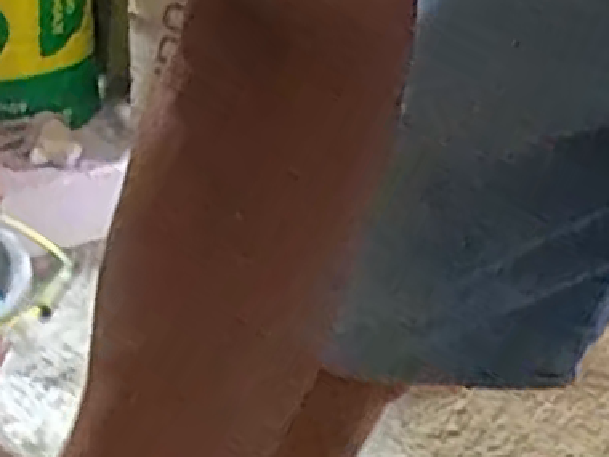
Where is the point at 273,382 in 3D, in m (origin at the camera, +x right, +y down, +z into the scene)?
(-0.012, 0.053, 0.344)

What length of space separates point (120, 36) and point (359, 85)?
1.107m

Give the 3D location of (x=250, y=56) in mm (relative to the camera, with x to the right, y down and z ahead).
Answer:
(-19, -57, 329)

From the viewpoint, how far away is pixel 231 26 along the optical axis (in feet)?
1.063

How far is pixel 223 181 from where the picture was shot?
0.334m

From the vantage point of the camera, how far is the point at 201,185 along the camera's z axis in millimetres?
331

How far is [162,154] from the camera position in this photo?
0.329 meters

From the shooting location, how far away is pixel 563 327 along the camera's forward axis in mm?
610

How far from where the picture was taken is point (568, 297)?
59.4cm

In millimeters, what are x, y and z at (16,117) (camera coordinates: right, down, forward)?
(-376, -145, 1234)

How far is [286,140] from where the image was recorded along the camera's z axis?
33.9 cm

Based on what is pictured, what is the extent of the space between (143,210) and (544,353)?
0.356 metres

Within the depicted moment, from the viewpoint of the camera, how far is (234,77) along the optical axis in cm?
32.8

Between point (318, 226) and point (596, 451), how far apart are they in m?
0.623

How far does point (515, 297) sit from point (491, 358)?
4.5 centimetres

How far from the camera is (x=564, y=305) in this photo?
1.958 ft
